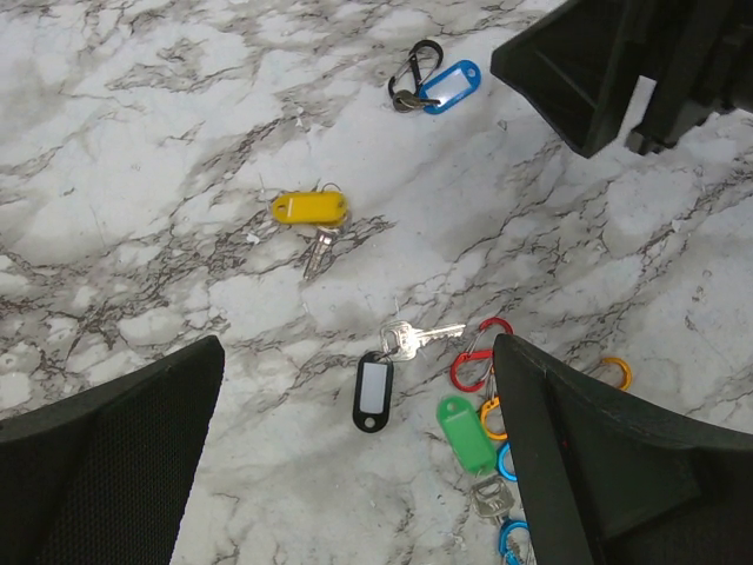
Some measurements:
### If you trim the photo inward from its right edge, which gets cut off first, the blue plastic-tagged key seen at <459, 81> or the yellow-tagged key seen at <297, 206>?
the blue plastic-tagged key

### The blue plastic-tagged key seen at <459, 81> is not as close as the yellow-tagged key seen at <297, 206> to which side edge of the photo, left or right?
left

